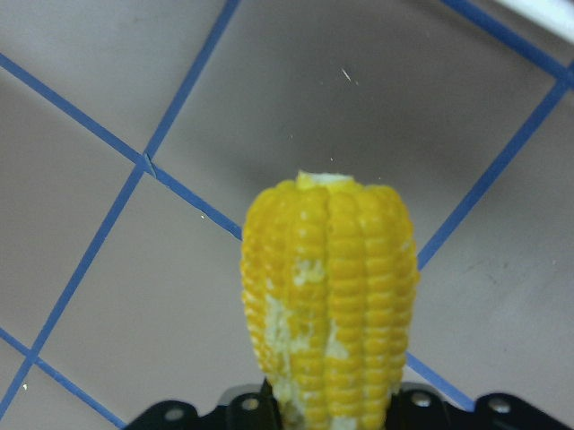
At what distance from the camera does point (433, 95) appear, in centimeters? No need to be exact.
Point (433, 95) sits about 32cm away.
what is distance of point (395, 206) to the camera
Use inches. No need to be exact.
The depth is 4in.
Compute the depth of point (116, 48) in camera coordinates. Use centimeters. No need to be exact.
Estimated at 35cm.
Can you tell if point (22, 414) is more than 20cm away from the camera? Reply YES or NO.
YES.
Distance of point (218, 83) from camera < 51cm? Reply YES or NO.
YES.
